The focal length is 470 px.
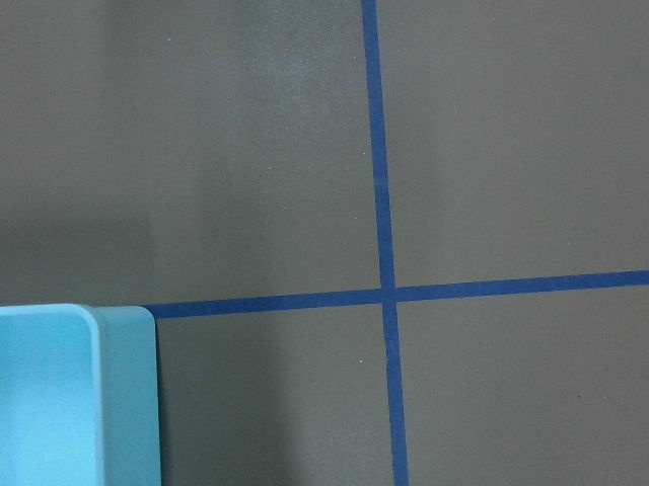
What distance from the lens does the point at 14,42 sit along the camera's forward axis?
0.331m

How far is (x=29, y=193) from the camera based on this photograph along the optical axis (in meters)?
0.327

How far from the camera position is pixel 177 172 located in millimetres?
328

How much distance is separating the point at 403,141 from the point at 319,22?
0.339 feet

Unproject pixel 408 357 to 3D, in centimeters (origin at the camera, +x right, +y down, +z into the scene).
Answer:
(5.8, 8.1, 32.4)

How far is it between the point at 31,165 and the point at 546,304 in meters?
0.373

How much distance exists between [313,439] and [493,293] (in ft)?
0.526

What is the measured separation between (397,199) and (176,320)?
17.4cm

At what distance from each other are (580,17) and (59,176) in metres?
0.387

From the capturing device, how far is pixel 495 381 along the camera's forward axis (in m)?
0.324

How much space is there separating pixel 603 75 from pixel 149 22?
32.5cm

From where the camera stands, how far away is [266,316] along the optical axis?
32.4 centimetres

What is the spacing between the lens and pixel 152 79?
33.1cm

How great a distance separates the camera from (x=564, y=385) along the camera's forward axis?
1.061 ft

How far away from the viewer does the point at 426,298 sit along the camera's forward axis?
32.5 centimetres

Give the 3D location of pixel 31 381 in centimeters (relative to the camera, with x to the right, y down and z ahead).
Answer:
(-20.0, 9.6, 31.9)

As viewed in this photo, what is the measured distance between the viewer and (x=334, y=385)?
1.059 feet

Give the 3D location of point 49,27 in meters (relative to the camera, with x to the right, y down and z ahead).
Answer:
(-0.196, -0.153, 0.332)
